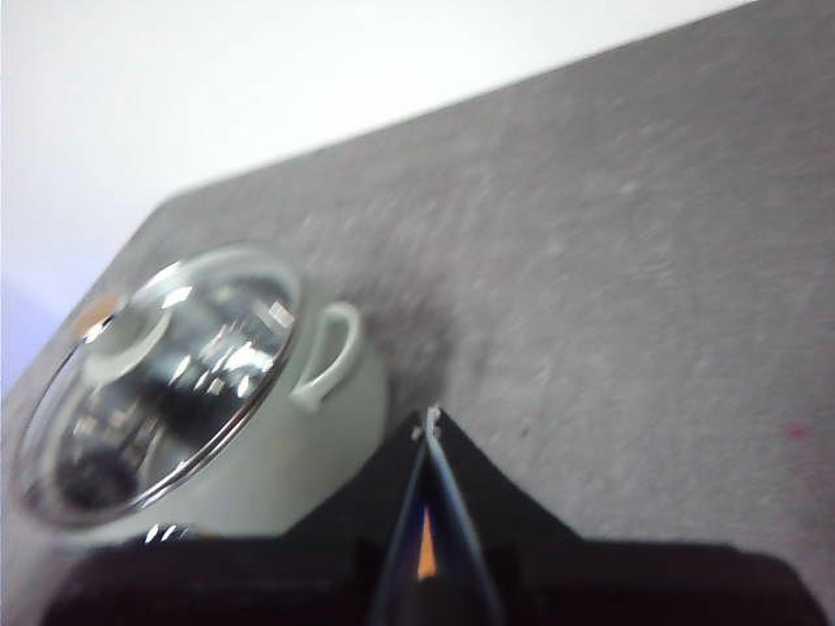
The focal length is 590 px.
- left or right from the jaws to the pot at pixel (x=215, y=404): left
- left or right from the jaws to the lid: left
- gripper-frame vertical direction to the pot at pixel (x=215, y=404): down
